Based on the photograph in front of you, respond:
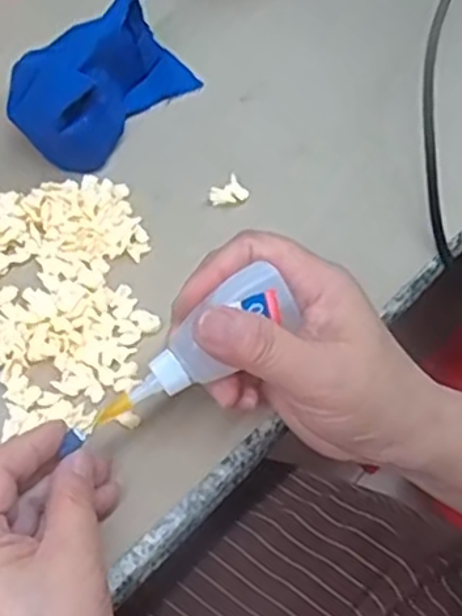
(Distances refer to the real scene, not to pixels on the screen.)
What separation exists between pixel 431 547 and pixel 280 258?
0.213 metres

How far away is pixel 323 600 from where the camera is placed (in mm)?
420

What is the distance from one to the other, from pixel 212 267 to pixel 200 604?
0.207 m

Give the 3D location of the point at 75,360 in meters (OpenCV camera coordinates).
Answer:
(-0.073, 0.025, 0.357)

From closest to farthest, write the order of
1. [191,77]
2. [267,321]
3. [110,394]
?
[267,321] → [110,394] → [191,77]

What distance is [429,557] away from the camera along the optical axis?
16.64 inches

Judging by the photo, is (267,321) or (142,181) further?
(142,181)

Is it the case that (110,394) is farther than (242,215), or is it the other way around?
(242,215)

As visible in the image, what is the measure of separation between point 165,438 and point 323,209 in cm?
15.5

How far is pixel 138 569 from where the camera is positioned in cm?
31.9

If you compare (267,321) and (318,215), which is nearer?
(267,321)

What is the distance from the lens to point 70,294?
0.370 m

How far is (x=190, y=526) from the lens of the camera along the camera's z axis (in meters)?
0.333

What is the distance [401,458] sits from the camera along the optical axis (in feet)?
1.072

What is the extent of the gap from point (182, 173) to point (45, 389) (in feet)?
0.455

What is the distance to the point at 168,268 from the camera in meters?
0.391

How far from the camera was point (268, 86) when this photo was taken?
456 mm

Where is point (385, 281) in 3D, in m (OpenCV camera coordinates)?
(0.078, -0.011, 0.410)

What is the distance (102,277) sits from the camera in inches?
15.01

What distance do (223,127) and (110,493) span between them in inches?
8.55

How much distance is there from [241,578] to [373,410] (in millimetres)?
164

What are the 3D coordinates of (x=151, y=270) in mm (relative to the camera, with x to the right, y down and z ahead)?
(-40, -17, 389)

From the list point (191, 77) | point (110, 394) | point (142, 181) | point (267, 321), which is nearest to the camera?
point (267, 321)
